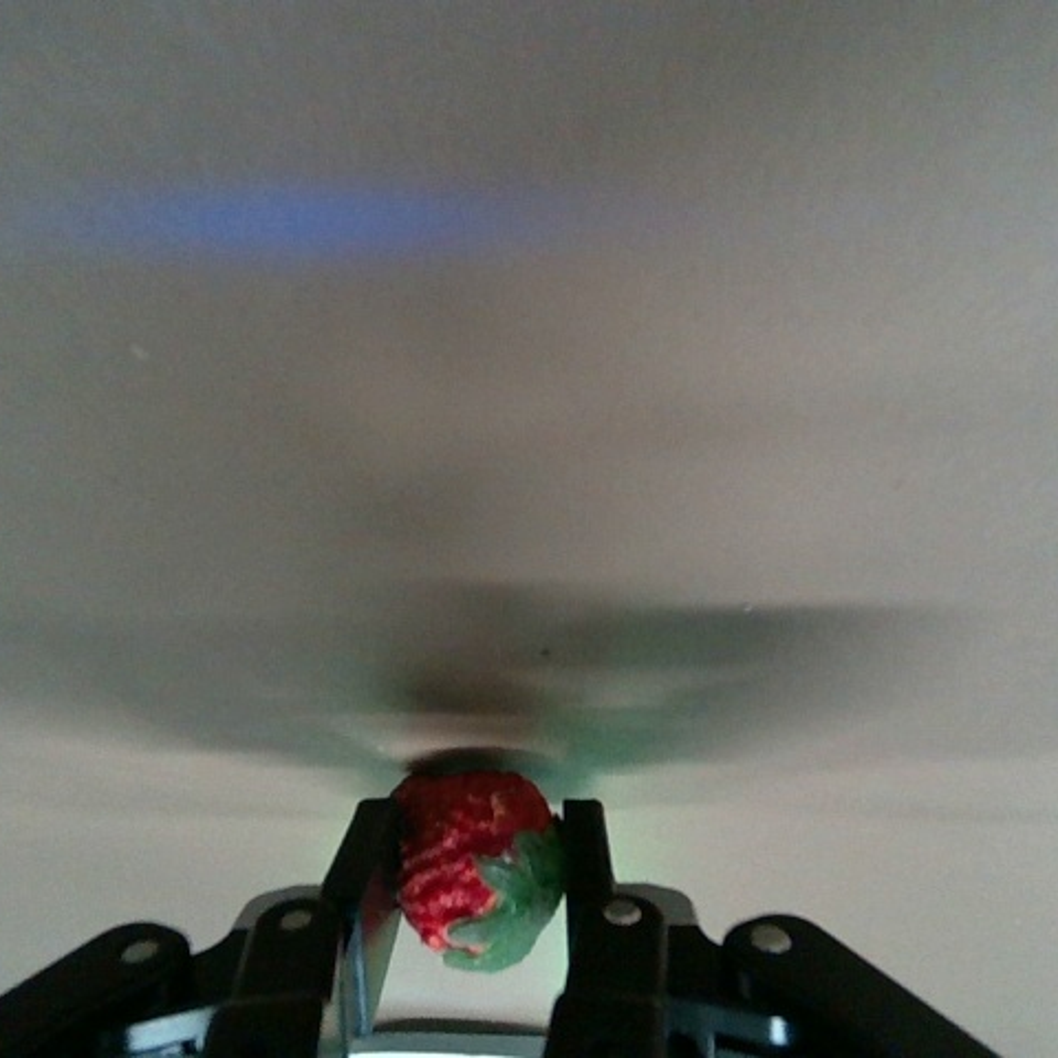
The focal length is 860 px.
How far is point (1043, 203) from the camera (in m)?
0.066
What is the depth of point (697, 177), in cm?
6.6
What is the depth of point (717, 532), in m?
0.100
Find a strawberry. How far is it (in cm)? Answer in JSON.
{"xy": [479, 876], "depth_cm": 13.5}
